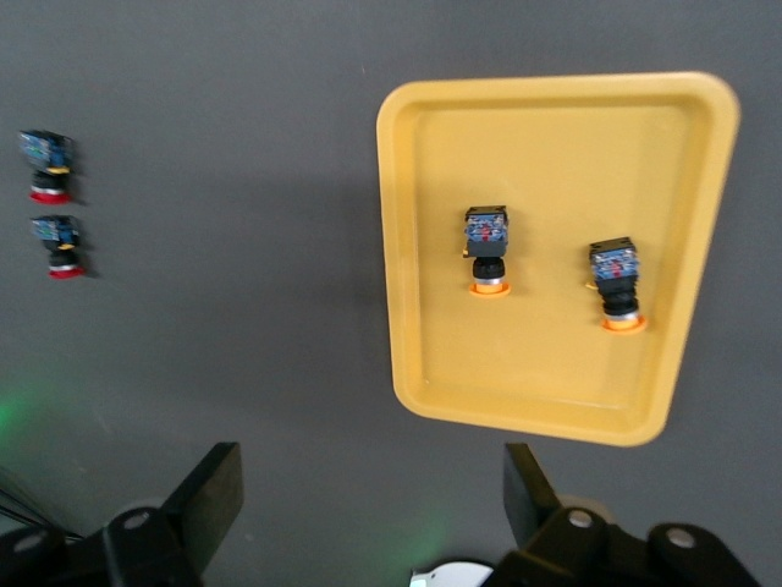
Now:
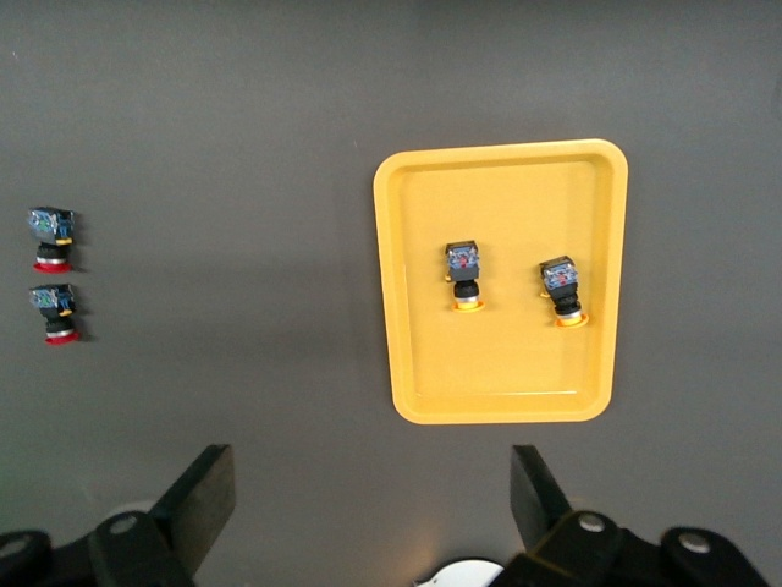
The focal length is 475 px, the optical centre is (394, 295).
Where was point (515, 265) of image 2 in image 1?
[556, 243]
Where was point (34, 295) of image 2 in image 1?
[36, 226]
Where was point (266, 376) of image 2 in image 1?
[263, 337]
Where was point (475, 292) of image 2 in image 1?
[500, 273]
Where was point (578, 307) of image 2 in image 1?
[635, 307]
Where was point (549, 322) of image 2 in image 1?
[594, 319]
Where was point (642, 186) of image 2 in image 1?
[757, 147]
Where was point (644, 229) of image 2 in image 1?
[750, 210]
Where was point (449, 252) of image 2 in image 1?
[468, 219]
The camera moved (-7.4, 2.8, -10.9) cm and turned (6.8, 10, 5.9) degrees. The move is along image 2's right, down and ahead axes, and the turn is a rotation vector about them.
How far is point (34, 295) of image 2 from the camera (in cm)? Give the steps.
Same point in image 1: (36, 226)
Lens distortion: small
Corrected for the turn = (36, 226) rotated by (-6.8, -10, -5.9) degrees = (-116, 324)
Parallax in x = -116 - 34 = -150 px
Pixels from centre = -116 - 394 = -510 px
Depth = (focal length * move right - pixels from centre * move ahead) / parallax = (475 * (-7.4) - (-510) * (-10.9)) / (-150) = (-3515 - 5559) / (-150) = -9074 / (-150) = 60.5 cm
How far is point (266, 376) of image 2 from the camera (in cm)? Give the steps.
Same point in image 1: (263, 337)
Lens distortion: small
Corrected for the turn = (263, 337) rotated by (-6.8, -10, -5.9) degrees = (173, 419)
Parallax in x = 173 - 266 = -93 px
Pixels from centre = 173 - 394 = -221 px
Depth = (focal length * move right - pixels from centre * move ahead) / parallax = (475 * (-7.4) - (-221) * (-10.9)) / (-93) = (-3515 - 2408.9) / (-93) = -5923.9 / (-93) = 63.7 cm
